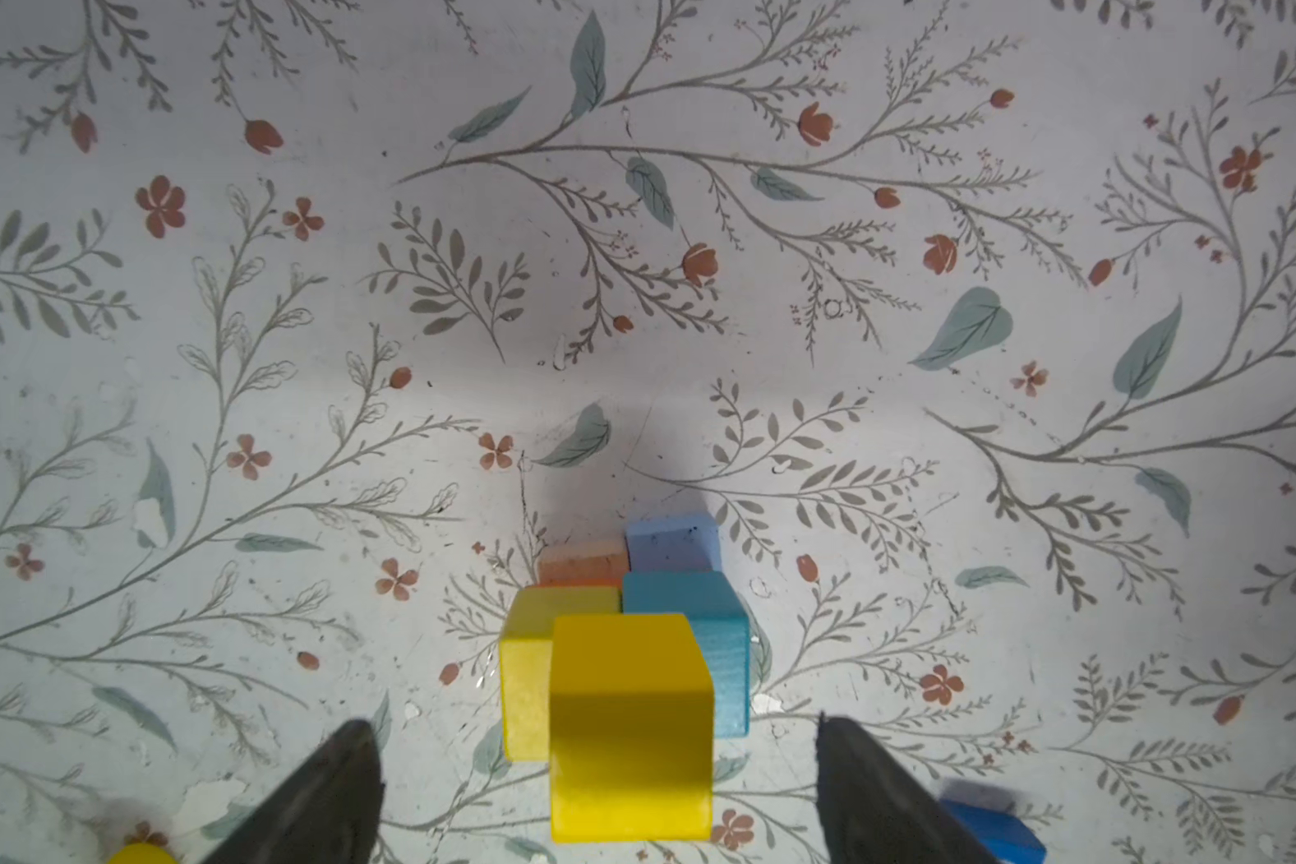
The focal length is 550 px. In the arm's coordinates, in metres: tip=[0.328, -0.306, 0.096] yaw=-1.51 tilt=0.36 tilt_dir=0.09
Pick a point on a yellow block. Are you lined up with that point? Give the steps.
Yellow block: at (630, 677)
Spot straight below the gripper: (600, 739)
Error right in the picture ≈ 0.006 m
Error up in the picture ≈ 0.009 m
Picture right, in the arm's axes = (cos(yaw), sin(yaw)) = (cos(-1.51), sin(-1.51)) = (0.061, -0.998)
Picture up, in the arm's axes = (-sin(yaw), cos(yaw)) = (0.998, 0.061)
Move = error right × picture right + error up × picture up = 0.006 × (0.061, -0.998) + 0.009 × (0.998, 0.061) = (0.009, -0.005) m
Target = tip + move = (0.328, -0.306) + (0.009, -0.005) = (0.337, -0.311) m
Distance to move = √(0.009² + (-0.005)²) = 0.010 m
Lined up (within 0.02 m)? 0.010 < 0.02, so yes
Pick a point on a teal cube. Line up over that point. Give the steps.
Teal cube: at (658, 592)
Spot straight below the gripper: (600, 739)
Error right in the picture ≈ 0.014 m
Error up in the picture ≈ 0.007 m
Picture right, in the arm's axes = (cos(yaw), sin(yaw)) = (cos(-1.51), sin(-1.51)) = (0.061, -0.998)
Picture up, in the arm's axes = (-sin(yaw), cos(yaw)) = (0.998, 0.061)
Move = error right × picture right + error up × picture up = 0.014 × (0.061, -0.998) + 0.007 × (0.998, 0.061) = (0.008, -0.014) m
Target = tip + move = (0.328, -0.306) + (0.008, -0.014) = (0.336, -0.320) m
Distance to move = √(0.008² + (-0.014)²) = 0.016 m
Lined up already (within 0.02 m)? 0.016 < 0.02, so yes
